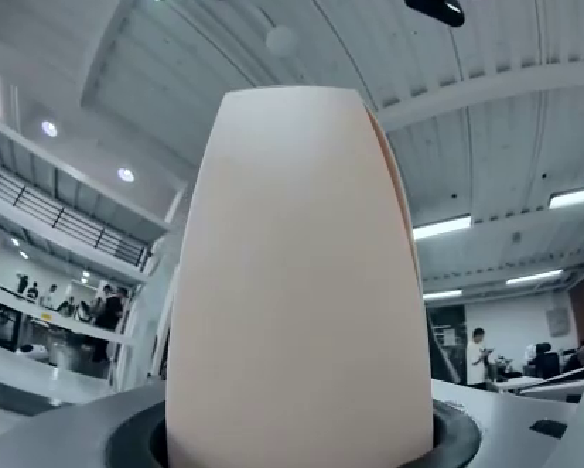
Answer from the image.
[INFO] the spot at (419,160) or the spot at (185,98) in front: spot at (185,98)
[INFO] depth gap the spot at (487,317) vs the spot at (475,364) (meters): 1.60
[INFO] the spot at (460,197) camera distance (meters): 2.28
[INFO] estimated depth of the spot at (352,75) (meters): 1.48
